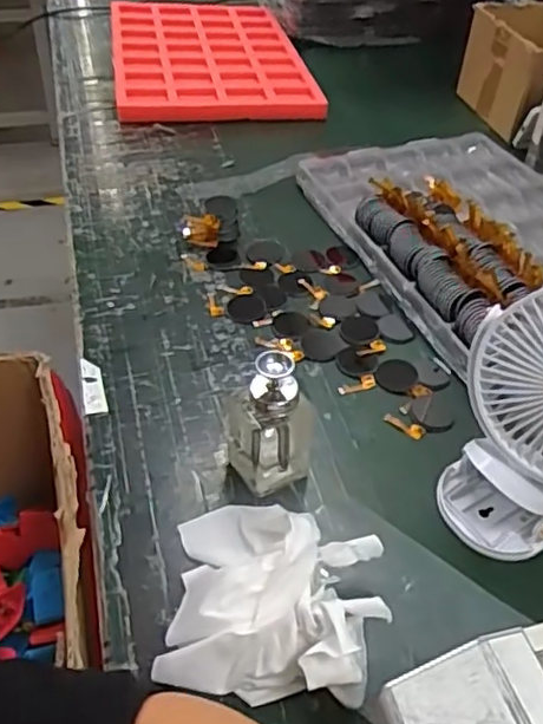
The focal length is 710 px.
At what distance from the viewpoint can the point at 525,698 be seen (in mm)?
320

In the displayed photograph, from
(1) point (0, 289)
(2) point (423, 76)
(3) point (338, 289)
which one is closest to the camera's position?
(3) point (338, 289)

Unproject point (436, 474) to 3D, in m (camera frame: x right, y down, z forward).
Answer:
(0.138, 0.093, 0.593)

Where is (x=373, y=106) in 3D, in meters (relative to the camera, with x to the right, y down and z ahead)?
(0.188, -0.471, 1.279)

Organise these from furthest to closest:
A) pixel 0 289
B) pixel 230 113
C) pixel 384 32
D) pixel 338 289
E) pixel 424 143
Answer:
pixel 0 289 → pixel 384 32 → pixel 230 113 → pixel 424 143 → pixel 338 289

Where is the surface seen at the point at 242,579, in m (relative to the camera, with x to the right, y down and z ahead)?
(-0.018, 0.138, 0.458)

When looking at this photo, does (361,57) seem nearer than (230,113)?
No

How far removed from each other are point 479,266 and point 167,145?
0.56m

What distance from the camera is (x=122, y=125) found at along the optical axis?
1131 millimetres

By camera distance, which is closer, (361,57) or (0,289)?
(361,57)

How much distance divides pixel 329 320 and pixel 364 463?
0.633ft

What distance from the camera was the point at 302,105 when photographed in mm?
1147

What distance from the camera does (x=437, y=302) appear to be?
718 millimetres

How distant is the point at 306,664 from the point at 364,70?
122.3cm

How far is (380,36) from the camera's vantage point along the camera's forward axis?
1528 mm

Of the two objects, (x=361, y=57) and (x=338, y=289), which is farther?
(x=361, y=57)

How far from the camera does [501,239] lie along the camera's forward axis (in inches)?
30.94

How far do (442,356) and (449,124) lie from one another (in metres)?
0.67

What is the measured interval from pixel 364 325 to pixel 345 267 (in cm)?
11.1

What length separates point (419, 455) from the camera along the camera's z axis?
616 millimetres

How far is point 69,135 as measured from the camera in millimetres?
1097

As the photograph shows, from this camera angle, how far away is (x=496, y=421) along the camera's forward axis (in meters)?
0.54

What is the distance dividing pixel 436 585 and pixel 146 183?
681 millimetres
